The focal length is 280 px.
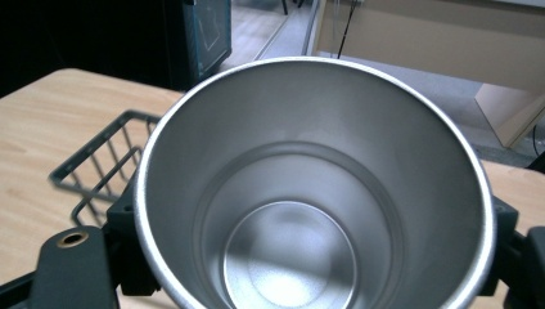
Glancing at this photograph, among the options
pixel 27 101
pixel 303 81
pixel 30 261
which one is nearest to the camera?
pixel 303 81

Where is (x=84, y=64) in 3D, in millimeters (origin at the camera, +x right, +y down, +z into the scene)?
(-865, -410, 1277)

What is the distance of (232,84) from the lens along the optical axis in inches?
2.94

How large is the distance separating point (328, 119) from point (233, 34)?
94.87 inches

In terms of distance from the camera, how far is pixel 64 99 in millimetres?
430

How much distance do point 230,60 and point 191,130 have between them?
1.982m

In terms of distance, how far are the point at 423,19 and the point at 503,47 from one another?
14.76 inches

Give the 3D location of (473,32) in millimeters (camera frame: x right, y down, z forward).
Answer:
(898, -540, 1235)

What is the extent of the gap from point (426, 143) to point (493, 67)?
163.9 cm

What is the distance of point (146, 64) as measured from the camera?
4.335ft

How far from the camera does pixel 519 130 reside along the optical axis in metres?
1.476

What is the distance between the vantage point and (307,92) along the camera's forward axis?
0.082m

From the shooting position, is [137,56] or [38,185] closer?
[38,185]

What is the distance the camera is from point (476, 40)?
1251 mm

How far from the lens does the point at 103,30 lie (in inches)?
47.19

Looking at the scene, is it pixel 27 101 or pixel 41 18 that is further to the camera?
pixel 41 18

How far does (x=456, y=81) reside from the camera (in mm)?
2081
